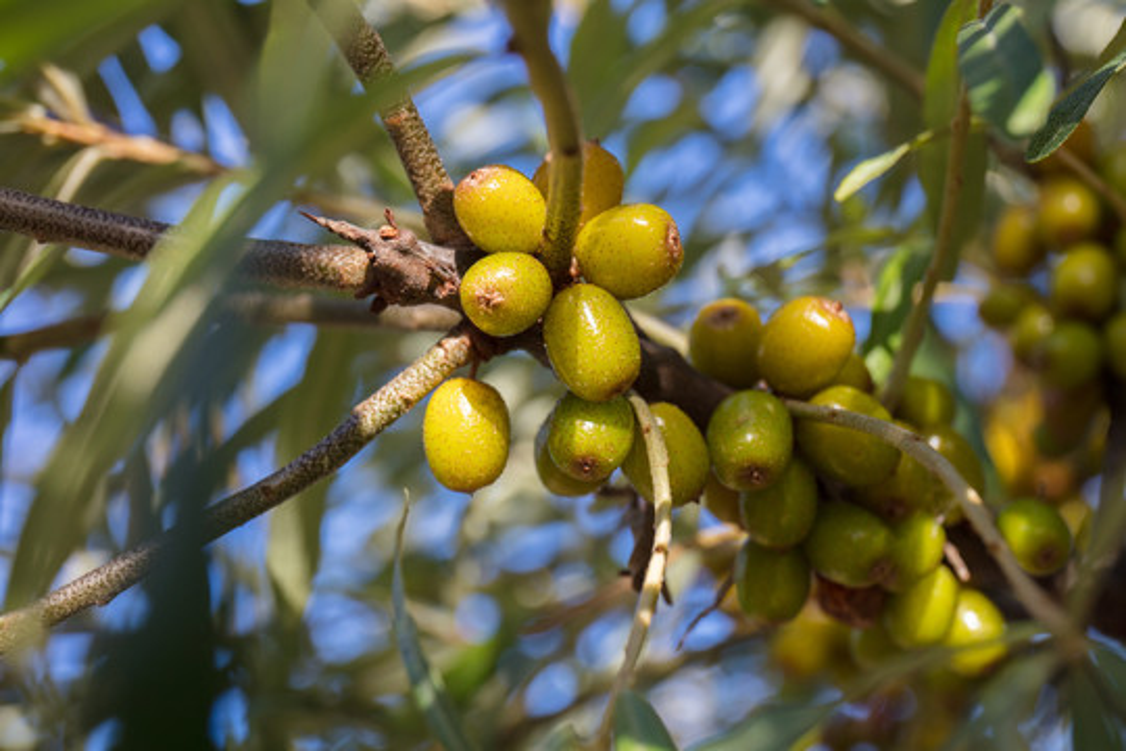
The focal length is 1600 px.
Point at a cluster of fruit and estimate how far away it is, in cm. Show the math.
Location: (835, 485)
Edge pixels: (722, 301), (964, 672)
Apparent size = √((964 − 722)² + (672 − 301)²) = 443 px
Real size ≈ 3.7 cm
Depth = focal length × real size / apparent size = 1600 × 3.7 / 443 = 13.4 cm
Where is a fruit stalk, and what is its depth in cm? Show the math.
Location: (966, 503)
Edge pixels: (785, 399), (1081, 635)
Apparent size = √((1081 − 785)² + (635 − 399)²) = 379 px
Real size ≈ 2.7 cm
Depth = focal length × real size / apparent size = 1600 × 2.7 / 379 = 11.4 cm
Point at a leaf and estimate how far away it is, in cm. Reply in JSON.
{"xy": [876, 167], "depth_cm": 12.6}
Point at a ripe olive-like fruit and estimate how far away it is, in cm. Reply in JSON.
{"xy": [591, 343], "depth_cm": 11.2}
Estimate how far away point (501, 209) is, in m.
0.113
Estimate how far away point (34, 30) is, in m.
0.087
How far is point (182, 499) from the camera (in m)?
0.083
